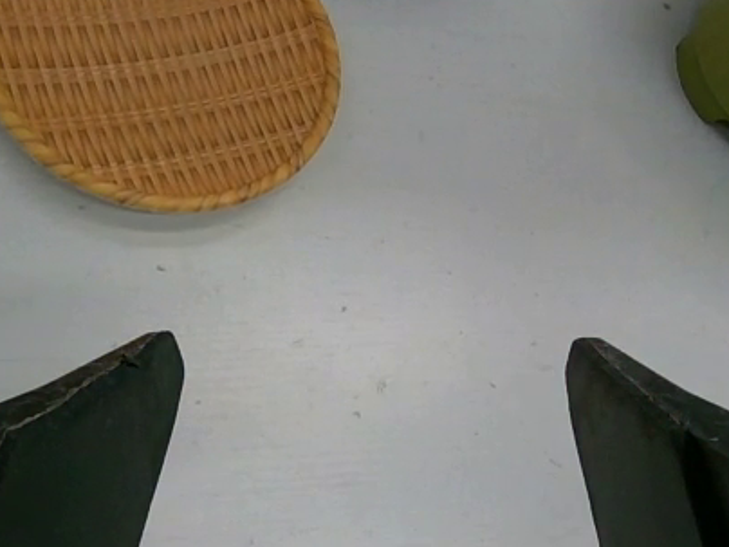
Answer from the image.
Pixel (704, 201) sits forty-eight centimetres from the camera.
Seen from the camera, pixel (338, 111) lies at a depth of forty-one centimetres.
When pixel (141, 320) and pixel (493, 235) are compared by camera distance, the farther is pixel (493, 235).
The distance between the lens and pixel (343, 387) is thirty-six centimetres.
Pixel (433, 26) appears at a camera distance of forty-four centimetres.
